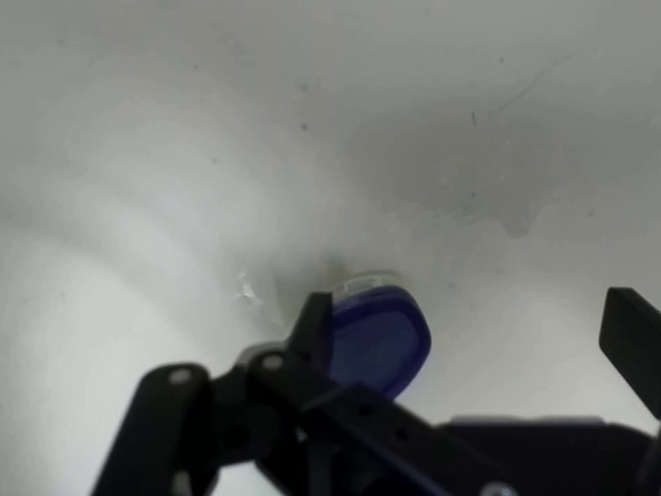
Prompt: What's the spatial distance between the vaseline near (380, 341) and point (550, 104) (mm)? A rough figure will do. Just the number.
Response: 111

Prompt: Quick check: how far is point (237, 151) from point (424, 29) (mm)? A rough figure will do. Just the number.
Response: 77

Prompt: Give me the depth of point (424, 29). I need it in mm. A rough figure will do. Just the number.
Response: 167

Prompt: From where this photo was taken, how far away is the vaseline near (380, 341) (mm)? A rough figure will do. Just the number.
Response: 197

Prompt: How far away does point (550, 104) sit from the point where this was shot (mm)? A rough figure will do. Just the number.
Response: 183

Prompt: I need the actual distance from point (496, 63) to point (89, 472), not the on-screen one. I need it in mm. A rough figure will do. Just the number.
Response: 225

Prompt: Point (237, 151): less than 100 millimetres from camera?
Response: no

Prompt: How far are point (231, 273) and point (569, 365) from each other (mm)? A rough figure will do. Just the number.
Response: 157

